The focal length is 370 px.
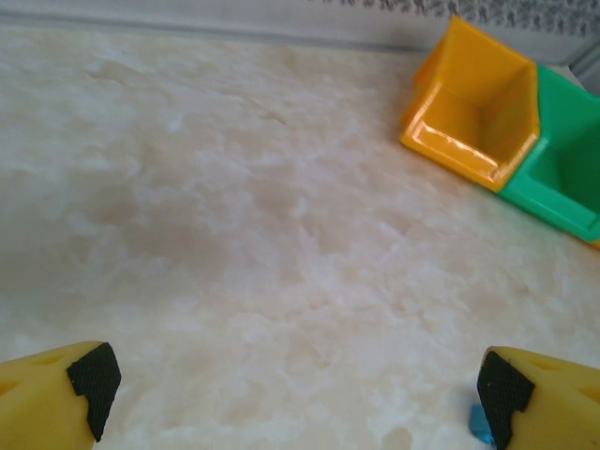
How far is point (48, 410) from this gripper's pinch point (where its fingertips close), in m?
0.05

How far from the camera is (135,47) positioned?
0.37 meters

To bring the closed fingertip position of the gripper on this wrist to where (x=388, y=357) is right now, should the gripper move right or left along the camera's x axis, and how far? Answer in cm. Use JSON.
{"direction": "right", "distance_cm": 7.5}

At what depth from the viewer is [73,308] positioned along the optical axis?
0.796 feet

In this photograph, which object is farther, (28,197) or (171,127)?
(171,127)

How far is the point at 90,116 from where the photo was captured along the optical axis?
12.35 inches

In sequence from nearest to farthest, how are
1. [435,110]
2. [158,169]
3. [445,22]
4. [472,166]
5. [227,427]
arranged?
[227,427], [158,169], [472,166], [435,110], [445,22]

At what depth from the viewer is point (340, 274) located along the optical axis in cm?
31.6

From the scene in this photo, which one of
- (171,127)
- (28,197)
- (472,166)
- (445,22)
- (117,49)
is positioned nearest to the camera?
(28,197)

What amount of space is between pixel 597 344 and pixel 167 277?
418mm

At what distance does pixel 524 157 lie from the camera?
1.227 feet

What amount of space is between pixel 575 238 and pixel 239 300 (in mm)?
409

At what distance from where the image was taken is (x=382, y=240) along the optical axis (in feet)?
1.14

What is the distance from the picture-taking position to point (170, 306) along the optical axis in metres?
0.26

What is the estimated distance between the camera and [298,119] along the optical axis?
387mm

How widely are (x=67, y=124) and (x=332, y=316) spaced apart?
27.0 cm

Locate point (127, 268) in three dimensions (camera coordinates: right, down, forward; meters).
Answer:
(-0.120, 0.029, 0.265)

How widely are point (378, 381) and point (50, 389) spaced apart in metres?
0.25

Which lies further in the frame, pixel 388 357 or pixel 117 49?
pixel 117 49

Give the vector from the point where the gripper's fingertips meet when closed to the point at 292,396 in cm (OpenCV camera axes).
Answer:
(-0.2, 8.4, 16.5)

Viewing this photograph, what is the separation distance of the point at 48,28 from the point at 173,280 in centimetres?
27.7

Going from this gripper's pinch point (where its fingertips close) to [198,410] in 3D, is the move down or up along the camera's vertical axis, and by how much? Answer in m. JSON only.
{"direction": "down", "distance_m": 0.084}

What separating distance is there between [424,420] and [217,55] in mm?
396

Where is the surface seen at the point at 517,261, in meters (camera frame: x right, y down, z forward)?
(0.236, 0.035, 0.387)

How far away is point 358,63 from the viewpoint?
46.5 cm

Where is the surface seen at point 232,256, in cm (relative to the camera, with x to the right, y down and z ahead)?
(-4.9, 2.2, 29.4)

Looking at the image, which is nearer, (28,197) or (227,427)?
(227,427)
